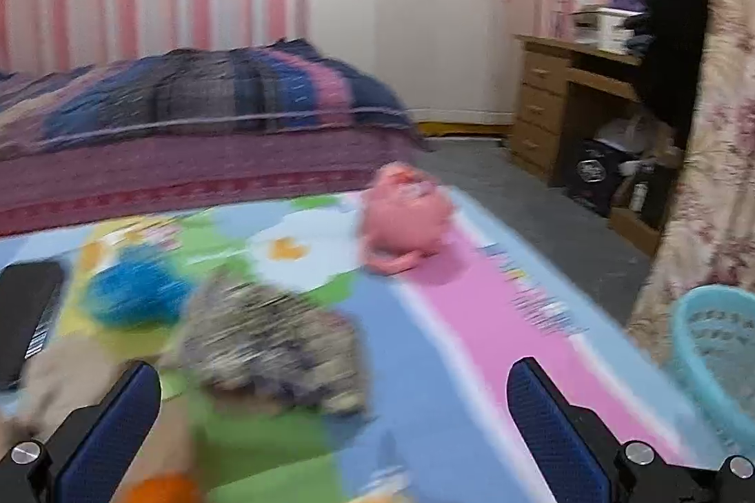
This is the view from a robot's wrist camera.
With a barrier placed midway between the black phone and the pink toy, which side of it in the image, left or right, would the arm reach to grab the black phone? Left.
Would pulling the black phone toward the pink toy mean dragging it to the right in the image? Yes.
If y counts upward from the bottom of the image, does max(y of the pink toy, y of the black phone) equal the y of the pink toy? Yes.
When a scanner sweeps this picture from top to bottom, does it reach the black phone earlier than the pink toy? No.
